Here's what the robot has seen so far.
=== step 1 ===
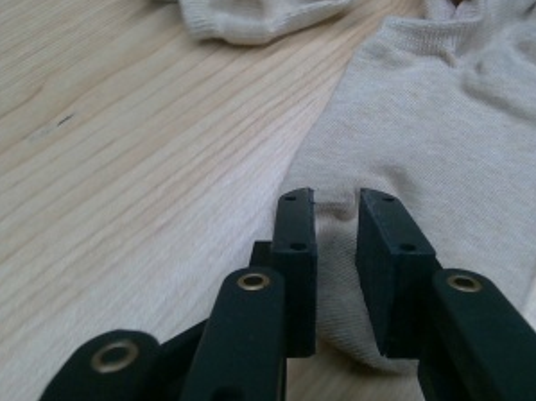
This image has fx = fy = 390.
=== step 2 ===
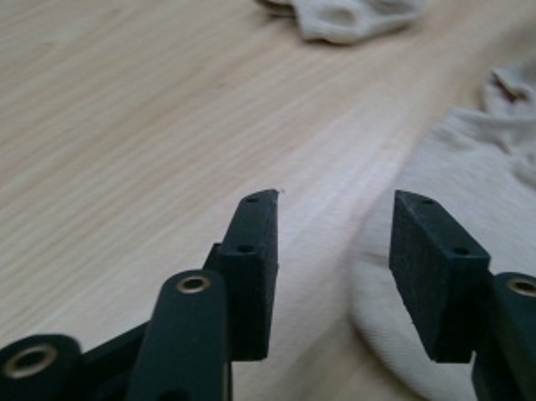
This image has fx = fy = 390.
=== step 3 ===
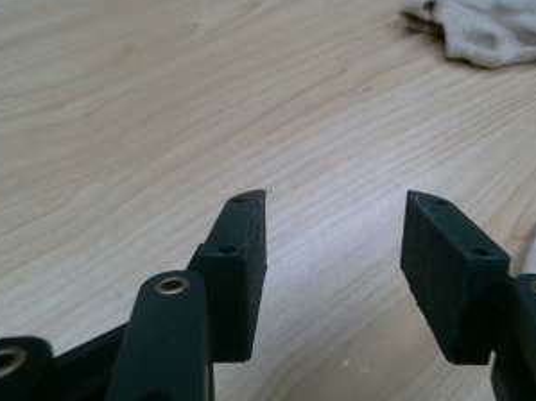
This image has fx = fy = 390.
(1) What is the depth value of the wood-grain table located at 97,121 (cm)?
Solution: about 20.8 centimetres
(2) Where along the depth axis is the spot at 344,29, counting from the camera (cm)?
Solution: about 24.9 centimetres
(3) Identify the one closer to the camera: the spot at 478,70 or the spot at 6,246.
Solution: the spot at 6,246
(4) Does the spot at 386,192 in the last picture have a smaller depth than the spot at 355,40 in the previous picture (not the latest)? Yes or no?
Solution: yes
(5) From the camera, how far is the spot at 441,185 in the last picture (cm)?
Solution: about 17.3 centimetres
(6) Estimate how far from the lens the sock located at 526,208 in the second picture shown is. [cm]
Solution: about 14.6 centimetres
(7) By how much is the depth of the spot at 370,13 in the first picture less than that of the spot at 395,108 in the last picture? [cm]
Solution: 4.1 centimetres
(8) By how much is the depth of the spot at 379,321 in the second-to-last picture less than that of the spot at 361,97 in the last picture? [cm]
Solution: 7.8 centimetres
